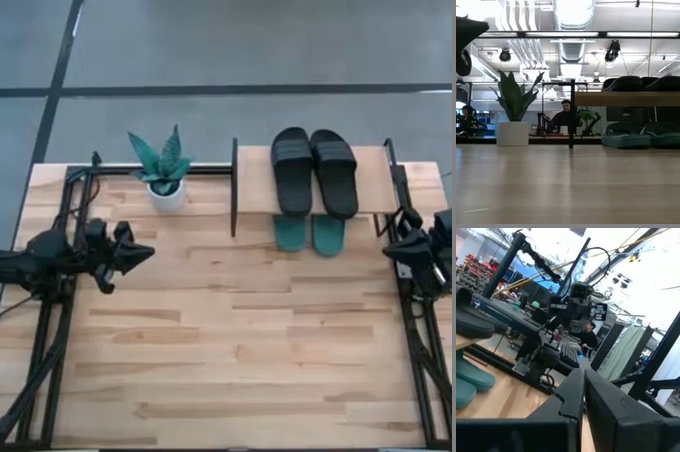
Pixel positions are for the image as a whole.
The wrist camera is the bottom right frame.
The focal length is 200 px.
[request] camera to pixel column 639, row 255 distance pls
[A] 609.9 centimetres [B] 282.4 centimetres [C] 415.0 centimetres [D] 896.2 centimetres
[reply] [C] 415.0 centimetres
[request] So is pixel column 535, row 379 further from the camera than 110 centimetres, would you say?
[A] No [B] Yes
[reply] [A] No
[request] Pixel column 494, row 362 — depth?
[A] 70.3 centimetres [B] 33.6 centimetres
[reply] [A] 70.3 centimetres
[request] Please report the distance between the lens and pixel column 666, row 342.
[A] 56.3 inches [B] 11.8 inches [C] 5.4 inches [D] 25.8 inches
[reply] [D] 25.8 inches
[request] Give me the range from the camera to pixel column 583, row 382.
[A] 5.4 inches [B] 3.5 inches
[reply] [B] 3.5 inches
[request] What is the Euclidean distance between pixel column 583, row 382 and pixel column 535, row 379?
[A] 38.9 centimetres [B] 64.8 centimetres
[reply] [B] 64.8 centimetres
